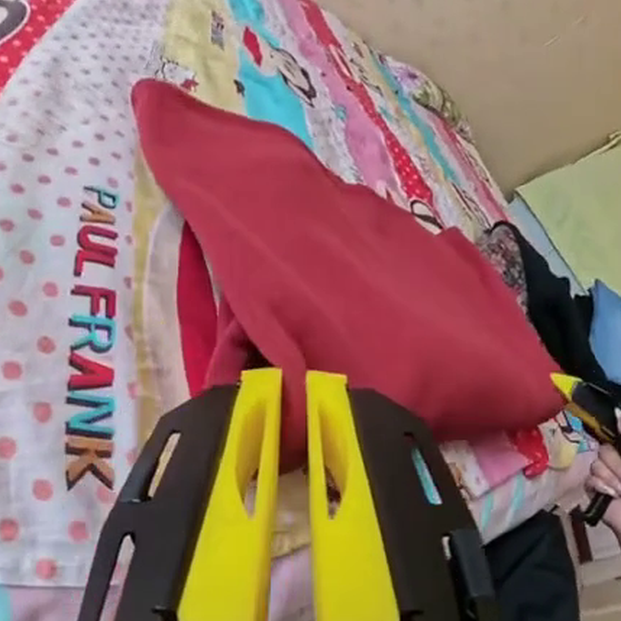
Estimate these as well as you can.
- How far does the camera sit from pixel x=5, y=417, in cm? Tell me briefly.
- Pixel x=5, y=417 is at a depth of 13.3 centimetres.
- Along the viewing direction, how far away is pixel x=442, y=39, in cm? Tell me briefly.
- The distance between the lens and pixel x=442, y=39 is 153.1 centimetres.
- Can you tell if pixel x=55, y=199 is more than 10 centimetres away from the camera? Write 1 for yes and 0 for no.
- 1
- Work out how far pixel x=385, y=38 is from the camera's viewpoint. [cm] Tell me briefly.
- Pixel x=385, y=38 has a depth from the camera of 150.8 centimetres.
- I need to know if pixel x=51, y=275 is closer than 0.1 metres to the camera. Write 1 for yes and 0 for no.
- 0
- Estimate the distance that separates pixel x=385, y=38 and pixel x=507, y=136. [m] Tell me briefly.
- The straight-line distance between pixel x=385, y=38 and pixel x=507, y=136 is 0.913 metres.
